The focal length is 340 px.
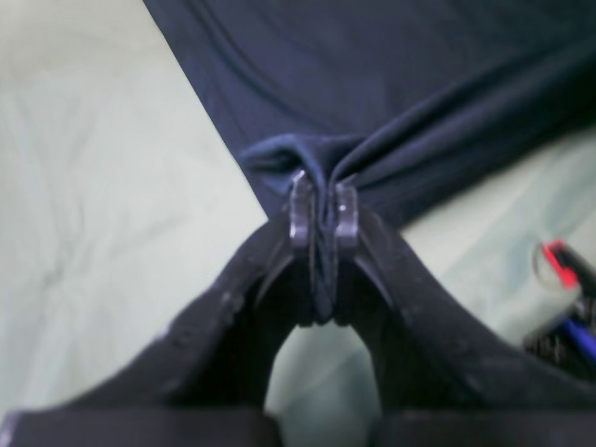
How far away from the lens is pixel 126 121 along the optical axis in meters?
0.367

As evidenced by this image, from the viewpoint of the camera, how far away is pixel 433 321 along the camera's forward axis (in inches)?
2.40

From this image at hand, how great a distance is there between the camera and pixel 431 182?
0.965 ft

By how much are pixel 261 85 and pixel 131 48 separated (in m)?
0.170

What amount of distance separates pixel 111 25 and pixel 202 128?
0.686 ft

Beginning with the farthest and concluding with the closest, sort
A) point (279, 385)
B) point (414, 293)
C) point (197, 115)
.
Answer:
1. point (197, 115)
2. point (279, 385)
3. point (414, 293)

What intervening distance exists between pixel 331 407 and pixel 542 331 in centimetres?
17.6

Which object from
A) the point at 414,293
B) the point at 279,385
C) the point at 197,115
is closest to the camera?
the point at 414,293

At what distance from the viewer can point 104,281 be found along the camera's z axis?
0.299 meters

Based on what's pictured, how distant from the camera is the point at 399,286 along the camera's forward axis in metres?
0.071

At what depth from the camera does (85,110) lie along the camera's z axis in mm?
381

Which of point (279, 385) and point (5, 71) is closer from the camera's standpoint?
point (279, 385)

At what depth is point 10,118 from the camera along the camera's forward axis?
39.0 centimetres

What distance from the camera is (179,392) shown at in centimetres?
5.4

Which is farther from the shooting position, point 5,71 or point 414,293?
point 5,71

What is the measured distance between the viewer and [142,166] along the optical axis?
34.1cm

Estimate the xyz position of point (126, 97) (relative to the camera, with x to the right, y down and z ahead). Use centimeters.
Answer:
(-18.2, -13.5, 38.0)

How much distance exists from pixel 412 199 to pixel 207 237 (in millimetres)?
184

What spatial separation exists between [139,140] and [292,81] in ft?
0.551

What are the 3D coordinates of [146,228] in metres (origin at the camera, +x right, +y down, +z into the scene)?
(-0.134, 0.005, 0.313)

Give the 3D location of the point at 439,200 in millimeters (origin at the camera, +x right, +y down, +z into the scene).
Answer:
(128, -21, 294)

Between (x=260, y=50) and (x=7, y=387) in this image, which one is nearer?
(x=7, y=387)

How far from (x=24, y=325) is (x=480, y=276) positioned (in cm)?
38.0
